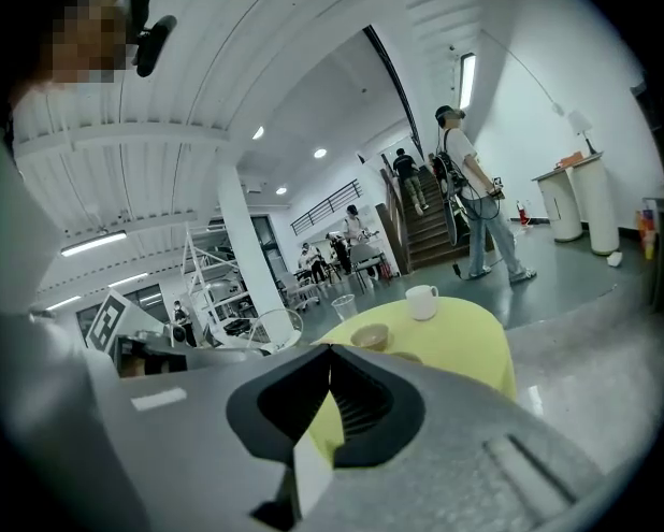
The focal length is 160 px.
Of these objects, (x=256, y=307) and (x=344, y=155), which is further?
(x=344, y=155)

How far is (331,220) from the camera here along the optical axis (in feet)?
22.949

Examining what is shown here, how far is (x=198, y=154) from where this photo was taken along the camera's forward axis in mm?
1445

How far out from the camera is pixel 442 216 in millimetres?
2857

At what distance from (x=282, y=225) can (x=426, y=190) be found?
6.174 metres

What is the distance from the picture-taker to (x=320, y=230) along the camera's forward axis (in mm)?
7172

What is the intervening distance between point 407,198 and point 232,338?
4.993 meters

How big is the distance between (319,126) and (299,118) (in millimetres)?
881

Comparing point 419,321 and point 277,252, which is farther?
point 277,252

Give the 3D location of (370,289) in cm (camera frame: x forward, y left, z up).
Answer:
(265.8, -63.8, -39.6)

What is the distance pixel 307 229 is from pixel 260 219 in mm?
2379

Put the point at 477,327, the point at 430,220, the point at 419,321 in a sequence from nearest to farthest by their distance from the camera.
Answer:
the point at 477,327 < the point at 419,321 < the point at 430,220

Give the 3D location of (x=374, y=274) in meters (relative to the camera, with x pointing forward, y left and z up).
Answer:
(3.121, -0.832, -0.169)

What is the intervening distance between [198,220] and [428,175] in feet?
20.418

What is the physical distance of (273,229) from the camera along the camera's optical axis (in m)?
7.327

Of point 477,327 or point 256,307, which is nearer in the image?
point 477,327

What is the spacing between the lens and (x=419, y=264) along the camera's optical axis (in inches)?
100.62

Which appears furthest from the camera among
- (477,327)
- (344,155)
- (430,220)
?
(344,155)

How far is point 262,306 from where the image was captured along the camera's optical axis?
1.708 m

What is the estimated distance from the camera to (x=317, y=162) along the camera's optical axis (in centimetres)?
661.7

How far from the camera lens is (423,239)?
2.834m

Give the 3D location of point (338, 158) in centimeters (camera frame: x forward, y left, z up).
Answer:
(678.0, -32.6, 503.0)

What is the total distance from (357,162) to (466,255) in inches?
247.60
